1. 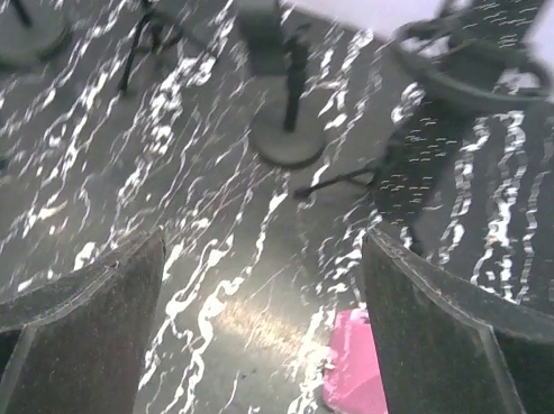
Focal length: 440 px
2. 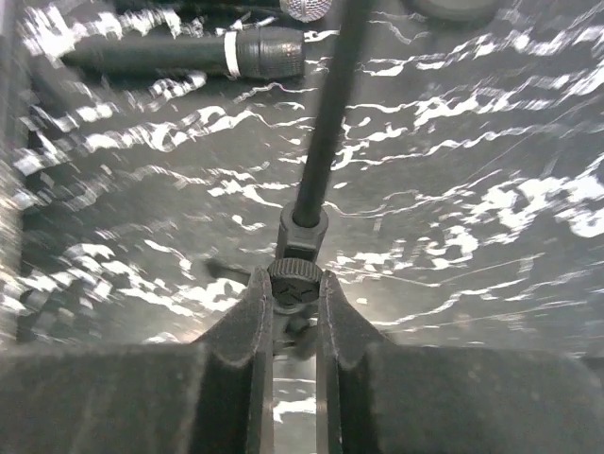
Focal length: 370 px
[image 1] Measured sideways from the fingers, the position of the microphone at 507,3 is 129 millimetres right.
